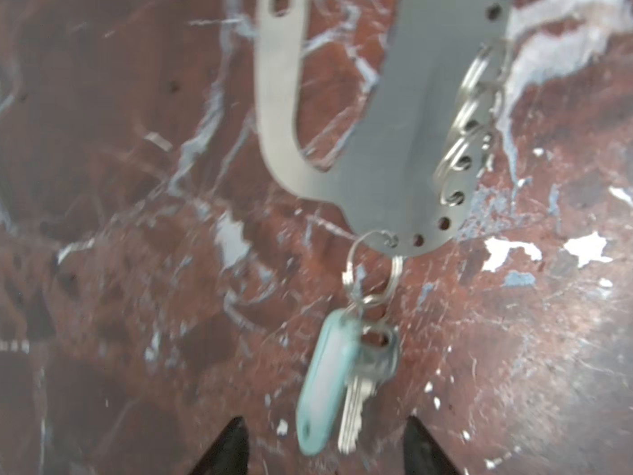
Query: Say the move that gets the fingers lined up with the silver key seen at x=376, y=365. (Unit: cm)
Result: Right by 2.0 cm, up by 0.6 cm.
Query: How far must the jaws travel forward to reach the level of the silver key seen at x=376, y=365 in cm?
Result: 2.2 cm.
